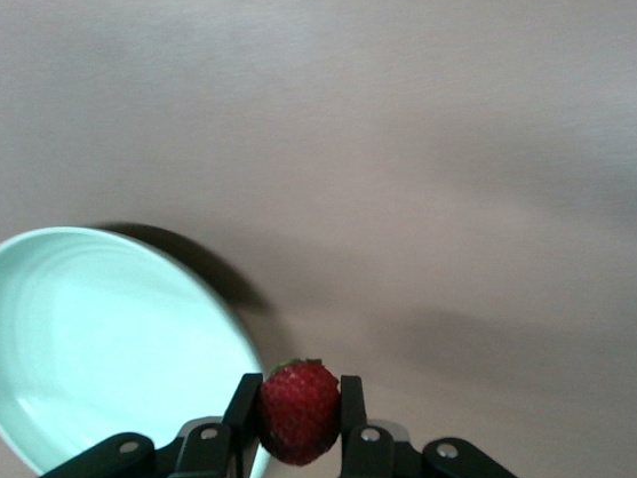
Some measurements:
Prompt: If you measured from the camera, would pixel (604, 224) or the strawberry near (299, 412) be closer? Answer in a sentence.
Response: Weighing pixel (604, 224) against the strawberry near (299, 412) for camera distance, the nearer is the strawberry near (299, 412).

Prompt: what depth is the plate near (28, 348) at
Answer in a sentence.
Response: In camera coordinates, the plate near (28, 348) has a depth of 28.5 cm.

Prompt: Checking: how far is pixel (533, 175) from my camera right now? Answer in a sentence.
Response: The camera is separated from pixel (533, 175) by 19.1 cm.

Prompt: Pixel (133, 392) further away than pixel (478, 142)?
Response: yes

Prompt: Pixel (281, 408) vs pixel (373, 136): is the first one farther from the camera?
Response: no

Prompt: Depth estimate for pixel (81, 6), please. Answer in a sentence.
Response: Pixel (81, 6) lies at roughly 21.7 cm from the camera.

